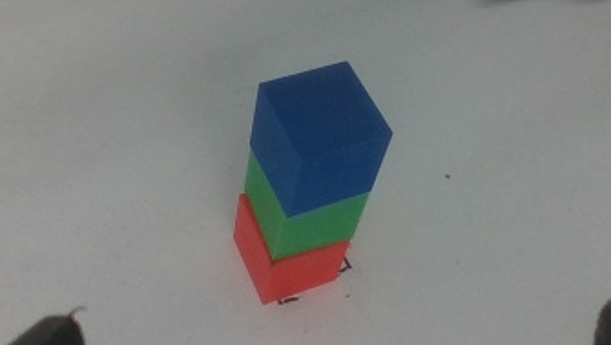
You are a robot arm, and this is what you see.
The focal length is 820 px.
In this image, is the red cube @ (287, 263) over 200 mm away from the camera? Yes.
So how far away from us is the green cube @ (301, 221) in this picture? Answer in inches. 16.7 in.
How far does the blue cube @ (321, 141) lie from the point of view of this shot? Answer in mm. 384 mm.
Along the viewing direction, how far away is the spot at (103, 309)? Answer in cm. 47.7 cm.
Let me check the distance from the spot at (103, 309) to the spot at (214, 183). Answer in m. 0.108 m.
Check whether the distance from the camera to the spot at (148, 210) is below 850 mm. Yes.
